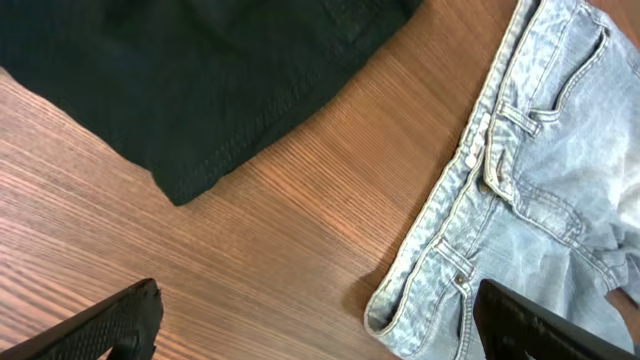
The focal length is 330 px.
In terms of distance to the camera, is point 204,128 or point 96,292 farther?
point 96,292

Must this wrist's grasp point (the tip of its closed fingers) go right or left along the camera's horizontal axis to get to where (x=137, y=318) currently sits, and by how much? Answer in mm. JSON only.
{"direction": "left", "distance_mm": 46}

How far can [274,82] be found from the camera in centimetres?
17.9

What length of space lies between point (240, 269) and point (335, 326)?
96mm

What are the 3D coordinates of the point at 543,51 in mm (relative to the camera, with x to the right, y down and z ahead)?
(206, -120, 298)

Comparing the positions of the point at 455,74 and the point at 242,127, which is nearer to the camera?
the point at 242,127

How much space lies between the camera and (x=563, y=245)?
0.339 m

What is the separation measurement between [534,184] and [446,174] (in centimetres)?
10.2

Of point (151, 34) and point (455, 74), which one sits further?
point (455, 74)

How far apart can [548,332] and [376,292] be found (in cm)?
21.5

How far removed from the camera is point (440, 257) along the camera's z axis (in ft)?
0.925

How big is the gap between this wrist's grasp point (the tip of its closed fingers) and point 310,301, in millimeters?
168

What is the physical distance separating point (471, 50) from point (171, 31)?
0.798 ft

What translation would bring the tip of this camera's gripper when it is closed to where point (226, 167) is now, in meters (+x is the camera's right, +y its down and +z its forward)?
(-0.050, -0.041, 0.080)

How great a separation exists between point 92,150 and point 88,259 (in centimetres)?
6.5

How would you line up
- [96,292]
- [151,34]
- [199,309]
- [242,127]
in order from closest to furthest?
[151,34], [242,127], [96,292], [199,309]

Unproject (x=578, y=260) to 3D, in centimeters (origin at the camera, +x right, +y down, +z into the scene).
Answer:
(28.5, 8.8, 35.6)

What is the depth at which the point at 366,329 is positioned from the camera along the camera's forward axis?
0.276 metres

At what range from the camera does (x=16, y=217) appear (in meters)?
0.176

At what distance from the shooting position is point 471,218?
289 mm

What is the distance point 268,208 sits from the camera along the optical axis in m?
0.230

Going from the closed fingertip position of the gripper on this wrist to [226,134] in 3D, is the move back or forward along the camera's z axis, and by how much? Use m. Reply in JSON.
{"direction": "forward", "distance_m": 0.074}

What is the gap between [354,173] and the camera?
0.829 feet

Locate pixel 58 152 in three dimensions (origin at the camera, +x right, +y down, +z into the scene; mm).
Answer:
(-147, -16, 179)

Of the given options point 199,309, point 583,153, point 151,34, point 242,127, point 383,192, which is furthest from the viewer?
point 583,153

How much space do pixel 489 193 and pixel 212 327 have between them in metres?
0.253

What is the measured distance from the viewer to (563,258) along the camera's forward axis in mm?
348
